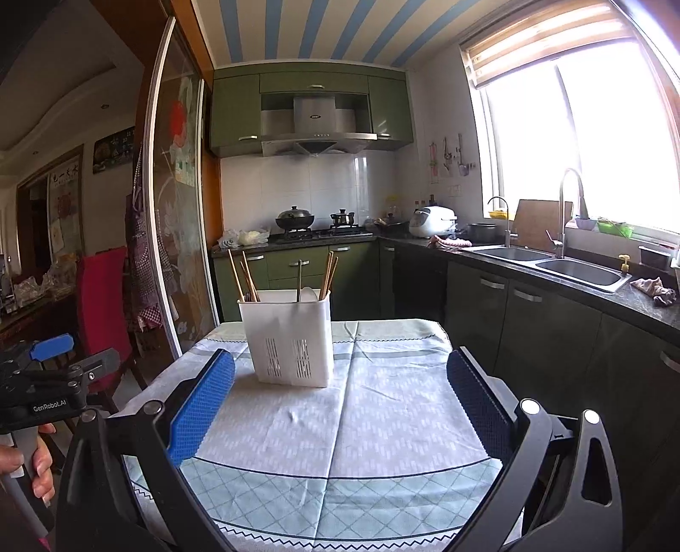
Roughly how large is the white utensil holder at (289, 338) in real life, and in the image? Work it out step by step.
Real size ≈ 16.4 cm
Edges: (284, 290), (287, 384)
Apparent size = sqrt((287 - 284)^2 + (384 - 290)^2) = 94 px
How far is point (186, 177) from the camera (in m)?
1.315
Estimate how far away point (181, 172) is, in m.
1.215
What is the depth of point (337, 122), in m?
2.251
